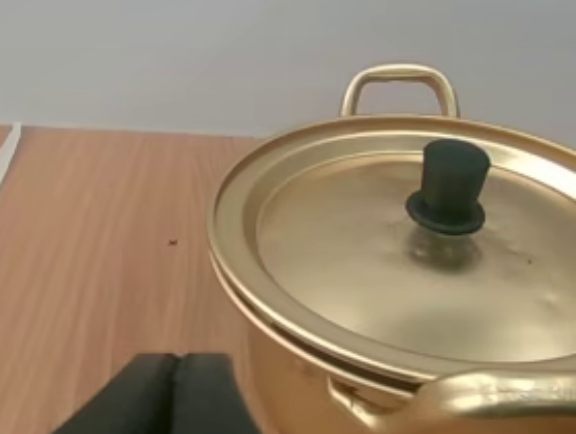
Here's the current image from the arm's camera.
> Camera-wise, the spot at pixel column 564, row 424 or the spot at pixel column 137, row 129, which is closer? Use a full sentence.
Between the spot at pixel column 137, row 129 and the spot at pixel column 564, row 424, the nearer to the camera turns out to be the spot at pixel column 564, row 424.
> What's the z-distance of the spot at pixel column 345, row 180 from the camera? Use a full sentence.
The spot at pixel column 345, row 180 is at a depth of 31.7 cm.
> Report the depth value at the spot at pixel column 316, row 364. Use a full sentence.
The camera depth at the spot at pixel column 316, row 364 is 23.7 cm.
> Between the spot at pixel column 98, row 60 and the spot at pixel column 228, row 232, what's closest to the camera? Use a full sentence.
Between the spot at pixel column 98, row 60 and the spot at pixel column 228, row 232, the one that comes first in depth is the spot at pixel column 228, row 232.
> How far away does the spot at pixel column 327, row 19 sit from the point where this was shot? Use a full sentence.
The estimated depth of the spot at pixel column 327, row 19 from the camera is 45.6 cm.
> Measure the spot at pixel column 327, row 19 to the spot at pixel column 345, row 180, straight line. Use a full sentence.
A straight line from the spot at pixel column 327, row 19 to the spot at pixel column 345, row 180 would be 17.1 cm long.
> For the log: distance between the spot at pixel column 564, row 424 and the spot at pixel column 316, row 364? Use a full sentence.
The actual distance between the spot at pixel column 564, row 424 and the spot at pixel column 316, row 364 is close to 7.2 cm.
